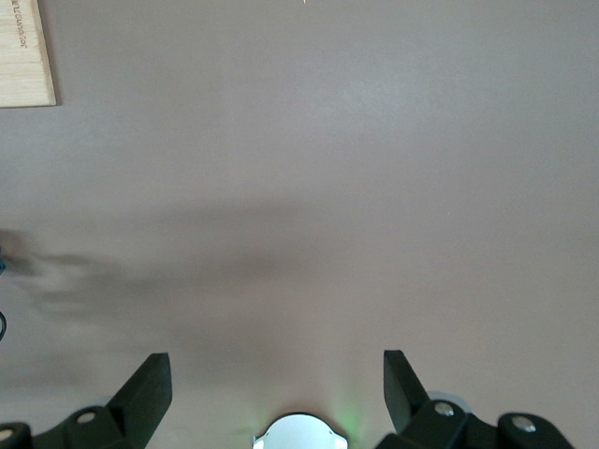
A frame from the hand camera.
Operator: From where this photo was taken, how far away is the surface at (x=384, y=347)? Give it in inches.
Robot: The surface at (x=384, y=347) sits about 26.7 in away.
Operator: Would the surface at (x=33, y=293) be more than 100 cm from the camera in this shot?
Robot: No.
